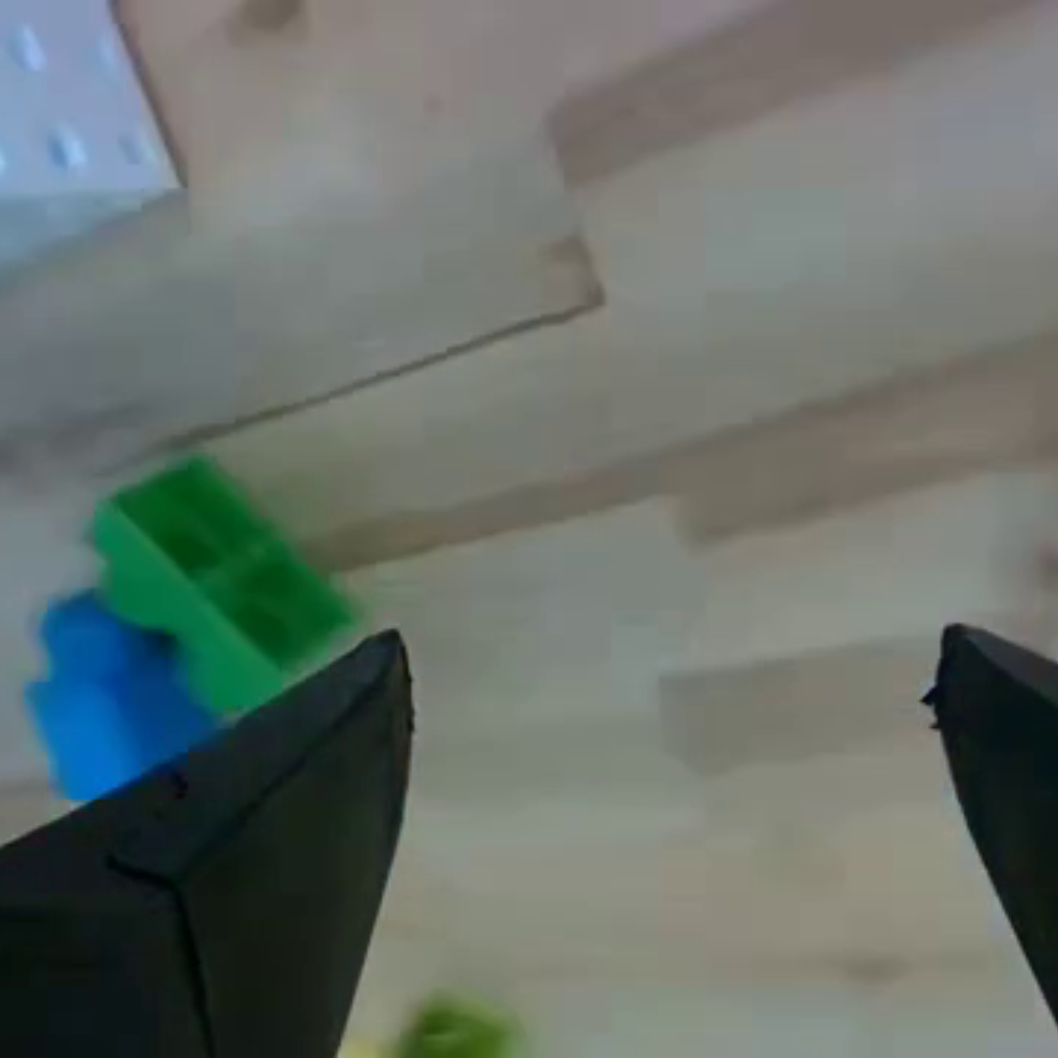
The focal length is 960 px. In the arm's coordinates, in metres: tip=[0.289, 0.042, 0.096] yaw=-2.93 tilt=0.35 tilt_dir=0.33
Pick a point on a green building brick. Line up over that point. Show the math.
Green building brick: pixel (210, 583)
Going straight down, the gripper lands at: (833, 428)
Offset right in the image ≈ -0.140 m
Offset up in the image ≈ -0.044 m
Image right, in the arm's axes = (cos(yaw), sin(yaw)) = (cos(-2.93), sin(-2.93)) = (-0.978, -0.210)
Image up, in the arm's axes = (-sin(yaw), cos(yaw)) = (0.210, -0.978)
Move = offset right × image right + offset up × image up = -0.140 × (-0.978, -0.210) + (-0.044) × (0.210, -0.978) = (0.128, 0.072) m
New position = tip + move = (0.289, 0.042) + (0.128, 0.072) = (0.417, 0.114) m
Distance to move = √(0.128² + 0.072²) = 0.147 m
Lined up to begin with (within 0.02 m)? 0.147 ≥ 0.02, so no
